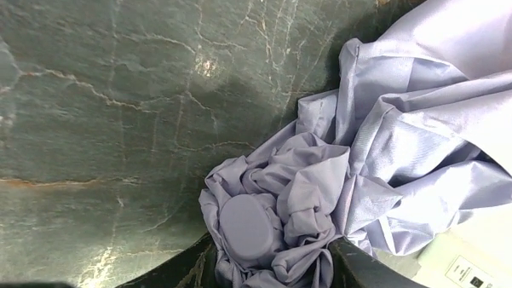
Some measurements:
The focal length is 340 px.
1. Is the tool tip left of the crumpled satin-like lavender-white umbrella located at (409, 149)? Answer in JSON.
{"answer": true}
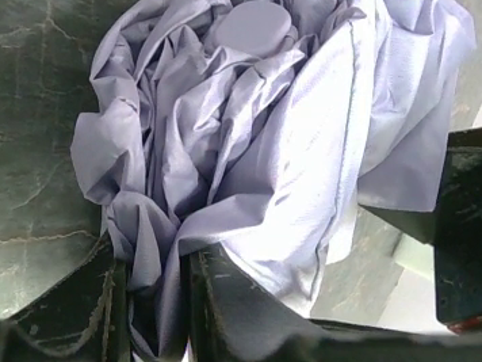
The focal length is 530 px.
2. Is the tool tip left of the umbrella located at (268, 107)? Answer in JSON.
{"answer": true}
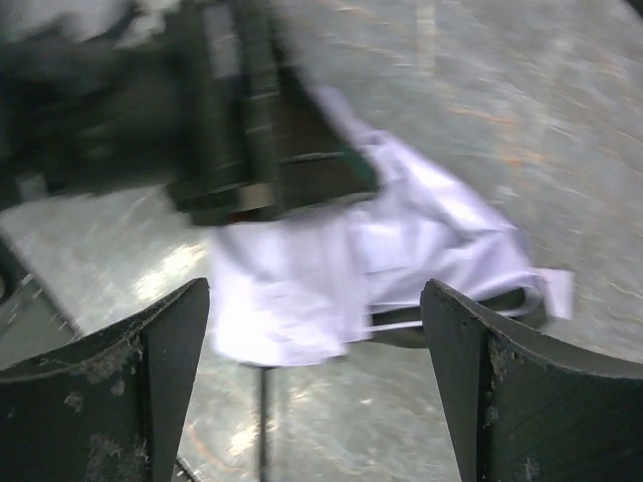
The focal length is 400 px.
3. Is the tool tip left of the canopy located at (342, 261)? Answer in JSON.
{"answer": true}
